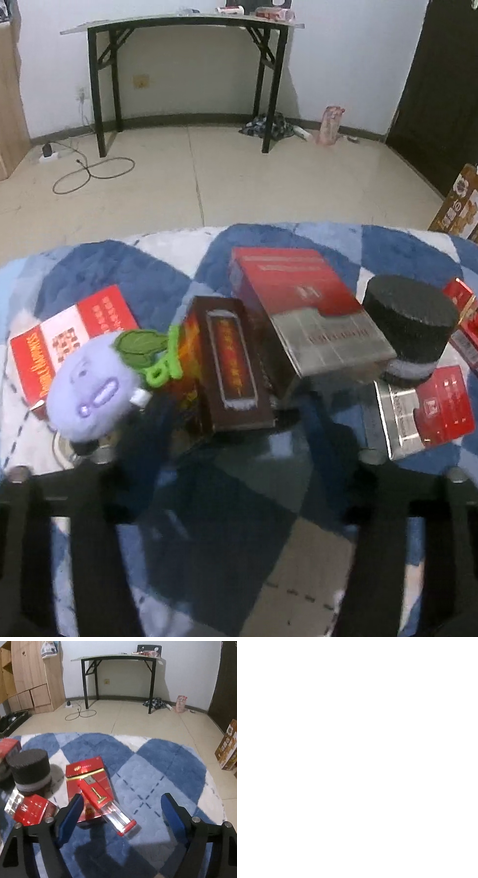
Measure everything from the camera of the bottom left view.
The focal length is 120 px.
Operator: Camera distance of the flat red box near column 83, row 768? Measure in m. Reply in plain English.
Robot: The z-distance from the camera to the flat red box near column 83, row 768 is 0.170m.
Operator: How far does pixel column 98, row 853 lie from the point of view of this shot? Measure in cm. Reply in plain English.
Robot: The z-distance from the camera to pixel column 98, row 853 is 11.4cm.
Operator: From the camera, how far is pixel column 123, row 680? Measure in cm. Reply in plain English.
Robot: The estimated depth of pixel column 123, row 680 from the camera is 168.0cm.
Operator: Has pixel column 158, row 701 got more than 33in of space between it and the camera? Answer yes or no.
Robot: yes
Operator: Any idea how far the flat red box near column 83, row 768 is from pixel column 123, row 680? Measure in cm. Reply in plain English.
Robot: Pixel column 123, row 680 lies at a distance from the flat red box near column 83, row 768 of about 197.2cm.
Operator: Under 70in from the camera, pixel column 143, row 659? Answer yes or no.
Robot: yes
